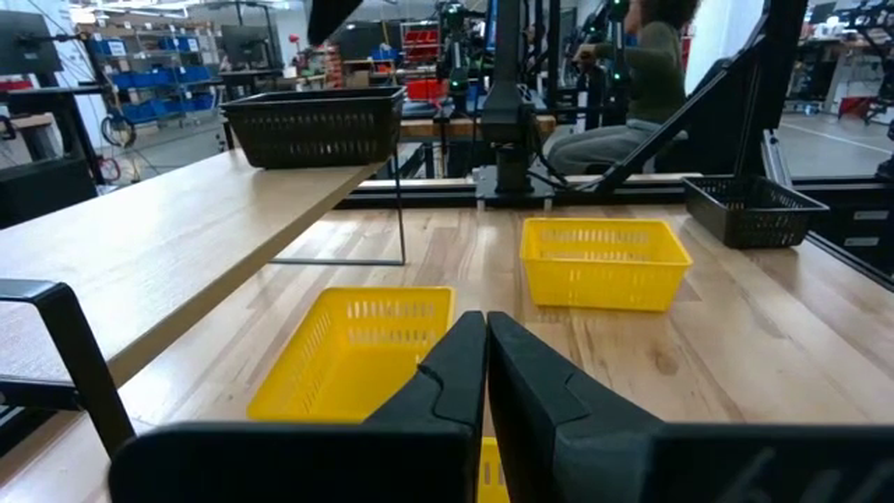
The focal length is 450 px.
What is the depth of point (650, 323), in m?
0.43
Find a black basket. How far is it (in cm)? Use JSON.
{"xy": [314, 127], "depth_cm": 41.5}
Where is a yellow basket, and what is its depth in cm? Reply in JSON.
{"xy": [604, 263], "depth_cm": 43.3}
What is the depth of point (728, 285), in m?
0.48
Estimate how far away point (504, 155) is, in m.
0.73
